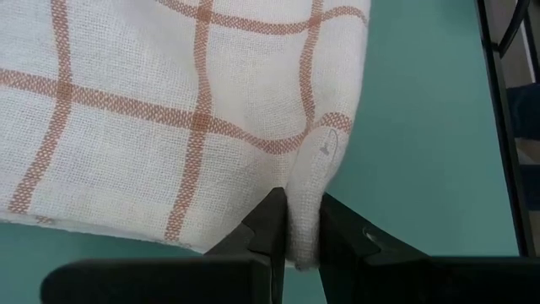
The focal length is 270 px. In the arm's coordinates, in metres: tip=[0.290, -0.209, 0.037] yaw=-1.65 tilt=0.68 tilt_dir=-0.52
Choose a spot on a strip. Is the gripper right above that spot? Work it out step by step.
Strip: at (21, 199)
Where the gripper would land: (279, 206)
Gap right in the image ≈ -0.101 m
Gap up in the image ≈ 0.001 m
Image right, in the arm's axes = (cos(yaw), sin(yaw)) = (cos(-1.65), sin(-1.65)) = (-0.079, -0.997)
Image up, in the arm's axes = (-sin(yaw), cos(yaw)) = (0.997, -0.079)
Move = gap right × image right + gap up × image up = -0.101 × (-0.079, -0.997) + 0.001 × (0.997, -0.079) = (0.009, 0.101) m
Goal = tip + move = (0.290, -0.209) + (0.009, 0.101) = (0.299, -0.108) m
Length of the move = √(0.009² + 0.101²) = 0.101 m
Lined up (within 0.02 m)? 0.101 ≥ 0.02, so no
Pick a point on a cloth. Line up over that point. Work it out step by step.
Cloth: at (179, 105)
Where the gripper would land: (279, 206)
Gap right in the image ≈ -0.048 m
Gap up in the image ≈ 0.040 m
Image right, in the arm's axes = (cos(yaw), sin(yaw)) = (cos(-1.65), sin(-1.65)) = (-0.079, -0.997)
Image up, in the arm's axes = (-sin(yaw), cos(yaw)) = (0.997, -0.079)
Move = gap right × image right + gap up × image up = -0.048 × (-0.079, -0.997) + 0.040 × (0.997, -0.079) = (0.044, 0.045) m
Goal = tip + move = (0.290, -0.209) + (0.044, 0.045) = (0.334, -0.164) m
Length of the move = √(0.044² + 0.045²) = 0.063 m
Already lined up (within 0.02 m)? 0.063 ≥ 0.02, so no
